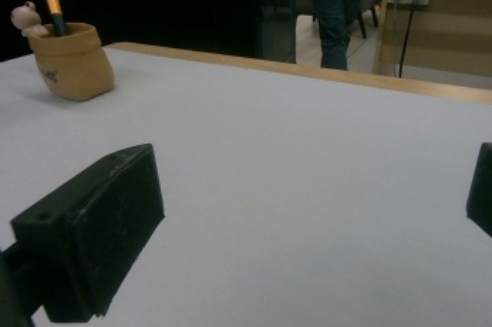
The estimated width of the small tan pot is 0.077 meters.
